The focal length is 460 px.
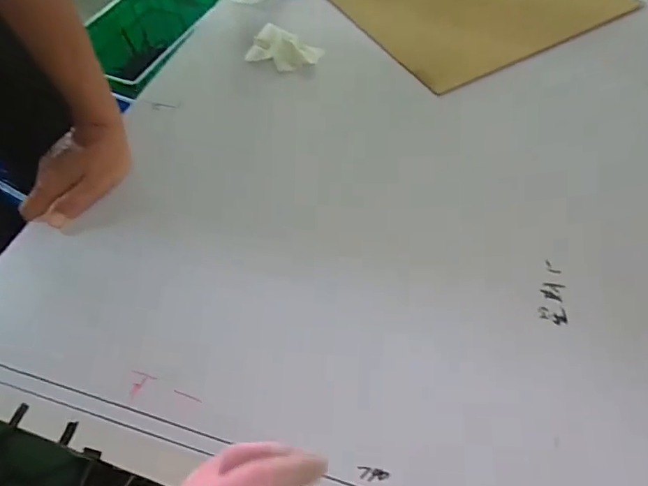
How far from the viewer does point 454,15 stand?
0.80 meters

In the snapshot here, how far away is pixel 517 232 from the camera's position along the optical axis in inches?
22.10

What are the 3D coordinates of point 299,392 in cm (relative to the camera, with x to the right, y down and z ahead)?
(-2.9, 17.3, 53.9)

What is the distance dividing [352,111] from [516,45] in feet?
1.16

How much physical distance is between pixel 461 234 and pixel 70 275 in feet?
1.51

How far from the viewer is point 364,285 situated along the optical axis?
0.59 m

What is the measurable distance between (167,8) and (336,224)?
5.436ft

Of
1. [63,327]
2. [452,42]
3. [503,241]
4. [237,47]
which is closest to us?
[63,327]

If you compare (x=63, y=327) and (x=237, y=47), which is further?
(x=237, y=47)

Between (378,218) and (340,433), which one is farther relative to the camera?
(378,218)

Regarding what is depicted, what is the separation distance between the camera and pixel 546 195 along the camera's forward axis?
1.808 feet

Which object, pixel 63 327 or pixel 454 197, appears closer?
pixel 63 327

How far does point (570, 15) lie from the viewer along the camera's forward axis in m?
0.71

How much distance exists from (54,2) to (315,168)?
1.073 ft

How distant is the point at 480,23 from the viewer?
0.79m

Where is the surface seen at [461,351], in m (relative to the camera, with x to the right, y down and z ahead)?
(0.165, 0.130, 0.556)

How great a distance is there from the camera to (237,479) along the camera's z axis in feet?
0.84

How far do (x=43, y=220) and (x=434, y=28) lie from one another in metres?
0.69

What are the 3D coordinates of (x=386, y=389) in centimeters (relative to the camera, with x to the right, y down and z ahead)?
(7.5, 17.6, 55.5)

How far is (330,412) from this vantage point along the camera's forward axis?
0.54 m

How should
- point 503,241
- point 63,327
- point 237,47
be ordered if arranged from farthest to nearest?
point 237,47, point 503,241, point 63,327

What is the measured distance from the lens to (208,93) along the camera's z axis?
0.64m

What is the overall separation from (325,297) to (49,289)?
1.006 ft
